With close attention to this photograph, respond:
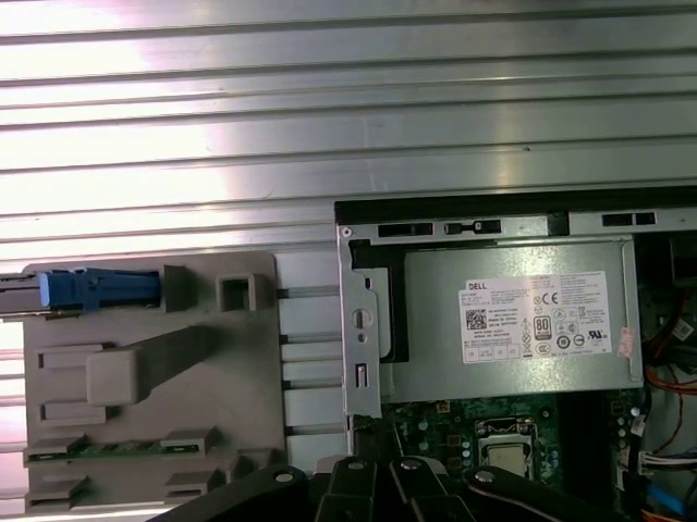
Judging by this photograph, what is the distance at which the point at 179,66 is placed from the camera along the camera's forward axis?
0.38 m

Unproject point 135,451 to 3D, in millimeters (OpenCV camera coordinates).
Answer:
(-171, 149, 343)

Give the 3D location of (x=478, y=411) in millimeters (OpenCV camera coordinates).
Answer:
(108, 121, 356)

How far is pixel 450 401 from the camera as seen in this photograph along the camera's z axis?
1.158 ft

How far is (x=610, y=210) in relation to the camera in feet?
0.69

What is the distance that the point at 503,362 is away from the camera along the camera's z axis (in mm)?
218

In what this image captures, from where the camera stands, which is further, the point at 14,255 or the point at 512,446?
the point at 14,255

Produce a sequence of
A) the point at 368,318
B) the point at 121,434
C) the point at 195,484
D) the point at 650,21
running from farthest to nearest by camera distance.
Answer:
the point at 650,21
the point at 121,434
the point at 195,484
the point at 368,318

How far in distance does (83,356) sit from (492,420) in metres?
0.34

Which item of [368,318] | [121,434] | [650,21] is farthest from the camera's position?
[650,21]

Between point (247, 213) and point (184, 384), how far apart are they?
0.16 meters

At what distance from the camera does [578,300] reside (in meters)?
0.22

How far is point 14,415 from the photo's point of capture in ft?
1.21

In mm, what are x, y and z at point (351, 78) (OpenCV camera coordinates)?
(2, -167, 383)

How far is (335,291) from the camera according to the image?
376 millimetres

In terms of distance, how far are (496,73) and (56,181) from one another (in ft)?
1.32

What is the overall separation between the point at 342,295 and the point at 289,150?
0.712 feet

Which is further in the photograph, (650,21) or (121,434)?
(650,21)

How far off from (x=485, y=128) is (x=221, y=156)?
23.5 centimetres

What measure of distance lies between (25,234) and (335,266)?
275 mm

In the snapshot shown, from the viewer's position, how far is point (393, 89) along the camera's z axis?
383mm

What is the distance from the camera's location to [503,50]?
1.264 ft

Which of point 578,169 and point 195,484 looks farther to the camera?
point 578,169
